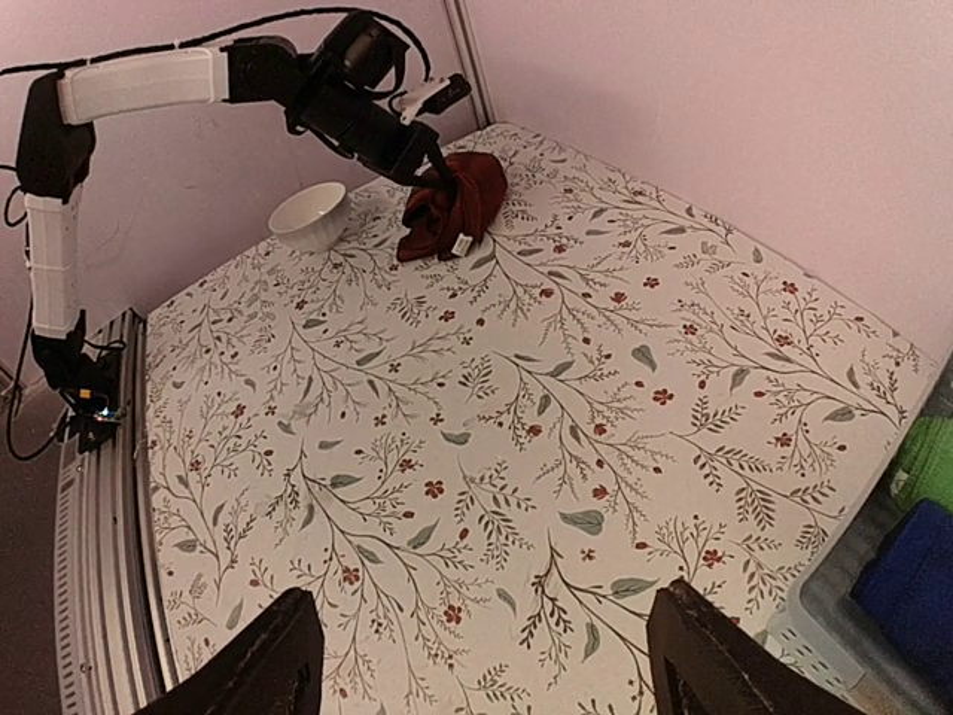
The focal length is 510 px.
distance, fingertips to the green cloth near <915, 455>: 0.331 meters
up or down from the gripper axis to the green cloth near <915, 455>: down
